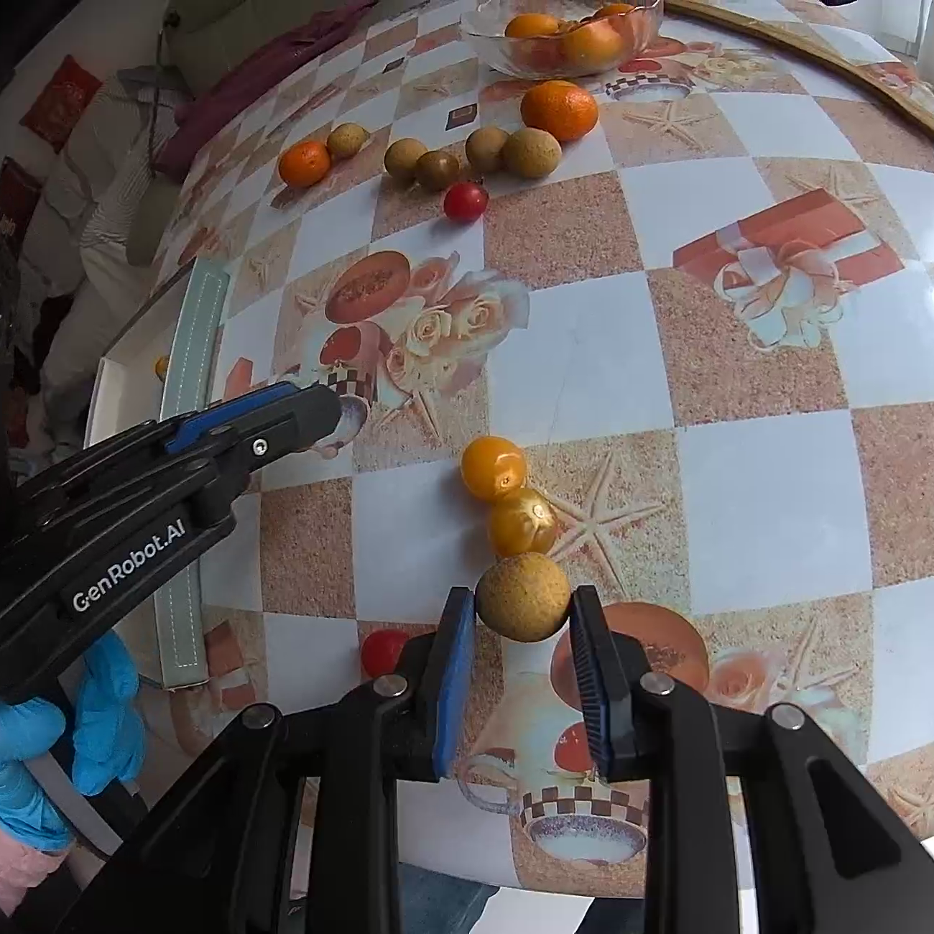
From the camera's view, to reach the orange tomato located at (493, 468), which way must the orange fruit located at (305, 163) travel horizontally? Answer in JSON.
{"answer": "right"}
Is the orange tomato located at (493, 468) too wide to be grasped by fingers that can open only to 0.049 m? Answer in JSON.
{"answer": false}
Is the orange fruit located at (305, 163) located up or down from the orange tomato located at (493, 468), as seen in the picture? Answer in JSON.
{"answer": "up"}
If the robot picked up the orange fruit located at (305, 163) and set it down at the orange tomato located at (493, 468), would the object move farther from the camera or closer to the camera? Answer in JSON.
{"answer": "closer"}
